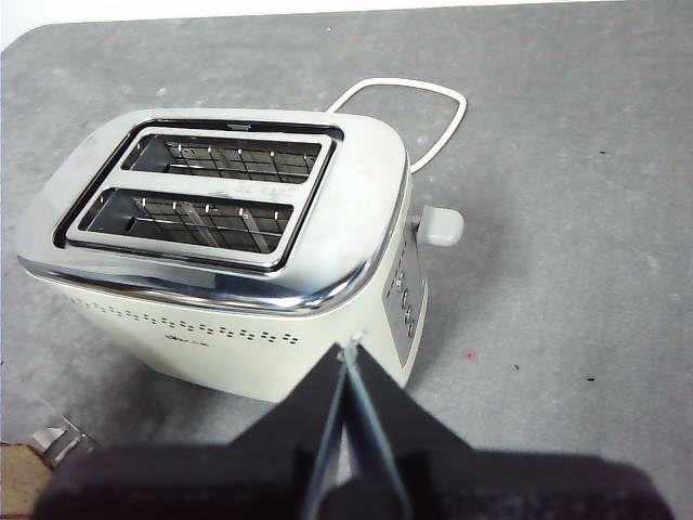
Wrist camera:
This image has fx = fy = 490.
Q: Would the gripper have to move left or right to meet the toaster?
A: left
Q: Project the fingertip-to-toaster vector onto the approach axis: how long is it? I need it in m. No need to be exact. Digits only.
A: 0.13
